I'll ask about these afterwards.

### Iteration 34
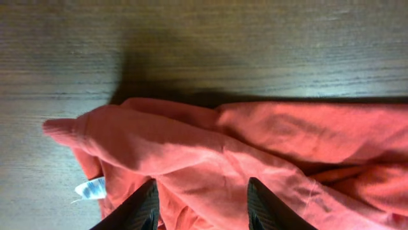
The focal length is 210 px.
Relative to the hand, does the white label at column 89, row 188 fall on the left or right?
left
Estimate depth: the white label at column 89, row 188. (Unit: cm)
17.7

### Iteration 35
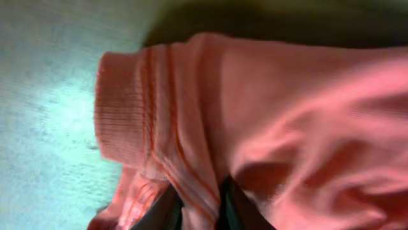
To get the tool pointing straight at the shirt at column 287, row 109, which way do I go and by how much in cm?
3.5 right and 3.7 up
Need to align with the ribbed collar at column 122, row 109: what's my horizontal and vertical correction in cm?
3.2 left and 3.8 up
